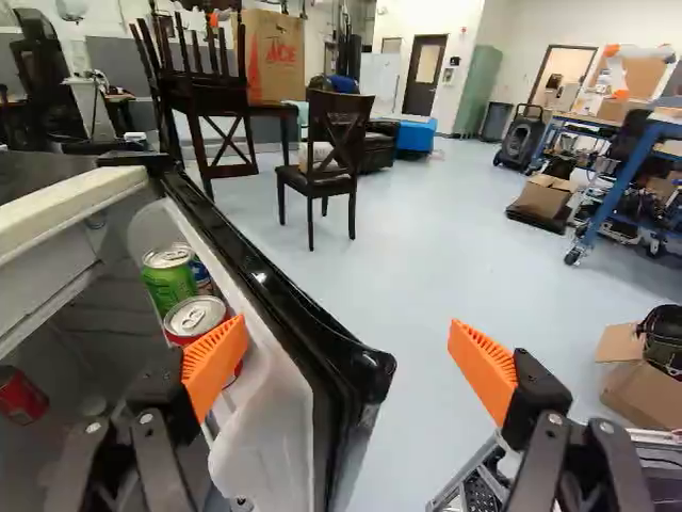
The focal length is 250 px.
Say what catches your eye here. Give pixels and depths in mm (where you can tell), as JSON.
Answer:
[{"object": "green can", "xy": [169, 282]}, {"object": "silver lid", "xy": [196, 317]}, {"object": "dark wooden chair", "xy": [325, 161], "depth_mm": 1486}, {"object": "blue can", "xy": [200, 276]}]

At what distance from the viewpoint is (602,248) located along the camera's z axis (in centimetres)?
217.2

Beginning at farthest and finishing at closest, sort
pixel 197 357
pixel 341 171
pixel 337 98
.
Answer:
pixel 341 171 → pixel 337 98 → pixel 197 357

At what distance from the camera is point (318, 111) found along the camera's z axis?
4.146 ft

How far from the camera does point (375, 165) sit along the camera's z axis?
3.302 metres

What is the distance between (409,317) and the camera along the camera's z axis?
1.300m

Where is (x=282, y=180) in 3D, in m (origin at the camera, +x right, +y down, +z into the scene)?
(-0.486, -0.605, 1.778)

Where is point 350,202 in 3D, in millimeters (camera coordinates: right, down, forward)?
(-14, -458, 1792)

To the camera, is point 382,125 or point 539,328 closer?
point 539,328

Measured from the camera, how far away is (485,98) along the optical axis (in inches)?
256.79

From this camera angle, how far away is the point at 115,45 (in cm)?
261.9

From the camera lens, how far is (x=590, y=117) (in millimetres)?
3247

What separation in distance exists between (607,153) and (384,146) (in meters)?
2.667

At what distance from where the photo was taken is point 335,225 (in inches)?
81.67

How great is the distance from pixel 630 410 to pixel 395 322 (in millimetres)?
934

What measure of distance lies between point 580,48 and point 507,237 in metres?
6.515

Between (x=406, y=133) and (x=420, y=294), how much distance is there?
328.2 centimetres

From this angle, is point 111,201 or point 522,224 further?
point 522,224
